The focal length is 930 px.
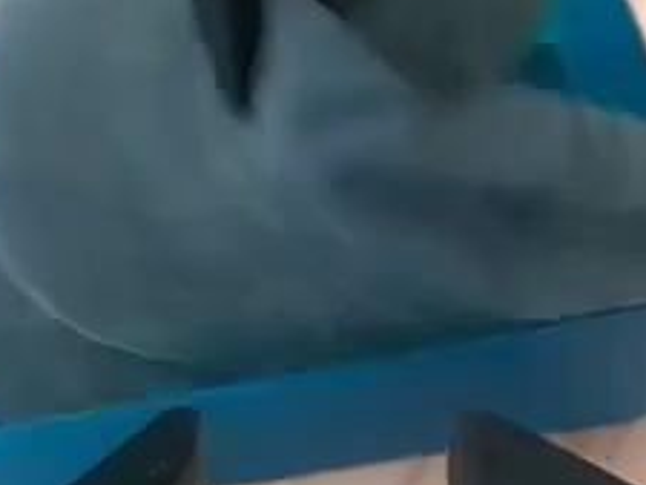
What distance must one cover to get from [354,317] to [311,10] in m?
0.075

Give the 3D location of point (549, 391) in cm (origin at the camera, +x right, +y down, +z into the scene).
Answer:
(5.8, 3.9, 24.3)

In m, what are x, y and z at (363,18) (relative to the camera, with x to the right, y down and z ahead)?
(0.008, -0.049, 0.211)

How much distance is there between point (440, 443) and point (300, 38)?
0.122m

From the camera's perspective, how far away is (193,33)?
0.229 m

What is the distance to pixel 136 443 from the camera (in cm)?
9.4

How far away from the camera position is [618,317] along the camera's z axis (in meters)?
0.218

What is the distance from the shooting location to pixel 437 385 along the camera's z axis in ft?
0.763

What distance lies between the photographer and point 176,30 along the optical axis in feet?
0.769

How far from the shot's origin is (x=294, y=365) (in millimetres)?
244

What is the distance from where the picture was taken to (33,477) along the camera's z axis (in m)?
0.261

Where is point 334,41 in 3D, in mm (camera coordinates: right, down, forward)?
(2, -44, 208)

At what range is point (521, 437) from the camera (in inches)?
3.68

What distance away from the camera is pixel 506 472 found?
0.284ft
